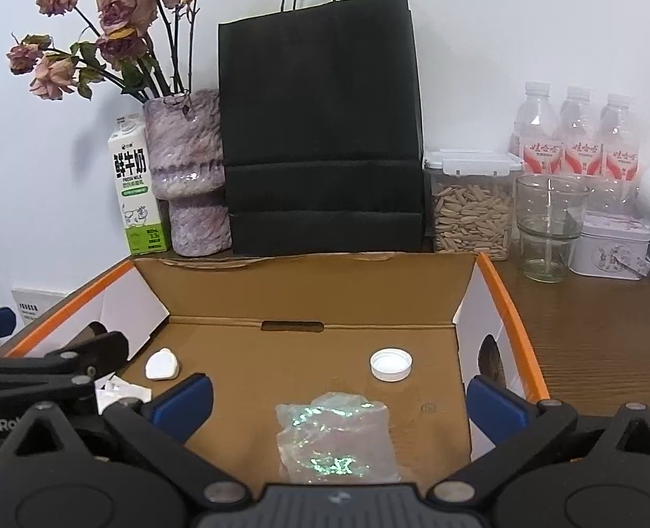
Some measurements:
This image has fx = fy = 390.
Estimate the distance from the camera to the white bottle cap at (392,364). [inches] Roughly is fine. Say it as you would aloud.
Eleven inches
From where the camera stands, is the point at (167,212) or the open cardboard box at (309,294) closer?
The open cardboard box at (309,294)
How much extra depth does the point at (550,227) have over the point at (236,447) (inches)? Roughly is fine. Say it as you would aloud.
Seven inches
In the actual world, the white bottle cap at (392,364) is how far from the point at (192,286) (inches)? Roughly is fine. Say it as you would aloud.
Eight inches
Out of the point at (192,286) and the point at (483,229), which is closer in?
The point at (192,286)
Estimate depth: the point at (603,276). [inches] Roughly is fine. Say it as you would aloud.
Fifteen inches
